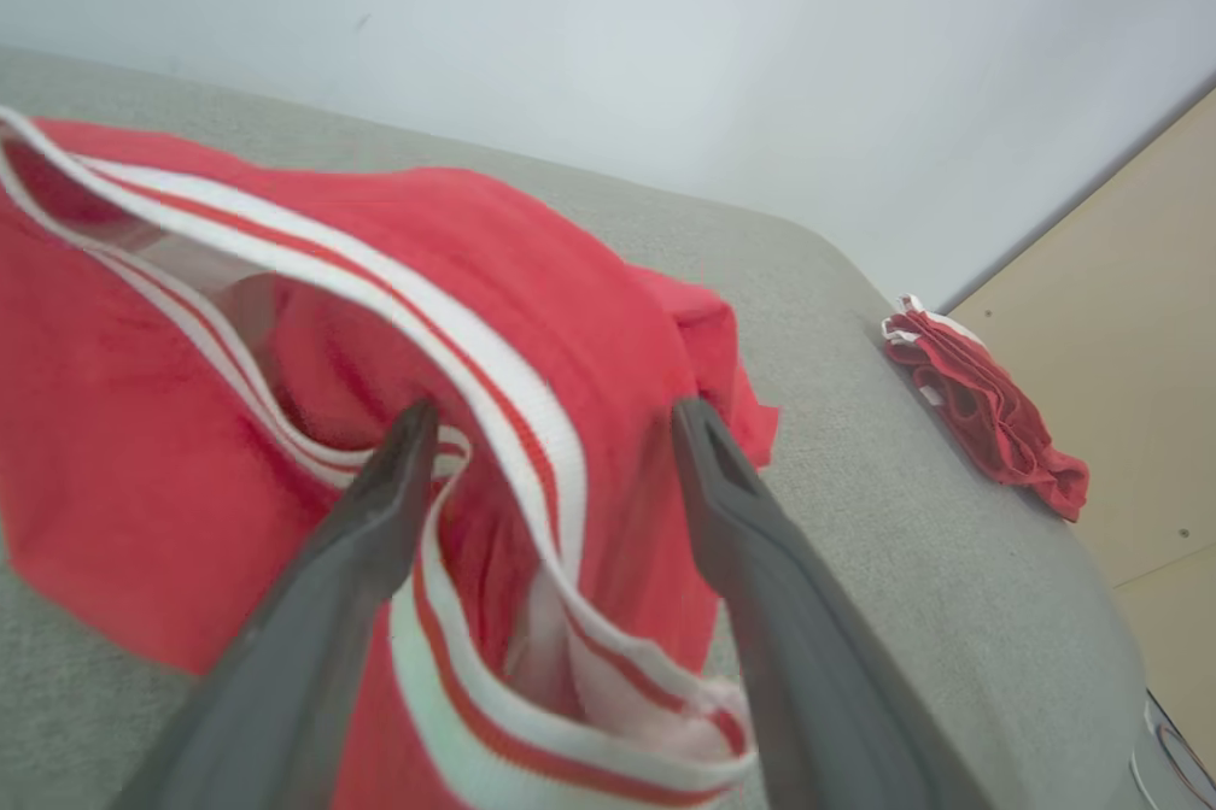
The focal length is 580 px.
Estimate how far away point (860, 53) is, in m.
0.65
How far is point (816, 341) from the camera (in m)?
0.41
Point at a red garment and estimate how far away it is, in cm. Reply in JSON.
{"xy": [966, 386], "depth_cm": 39.3}
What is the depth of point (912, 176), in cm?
85.8
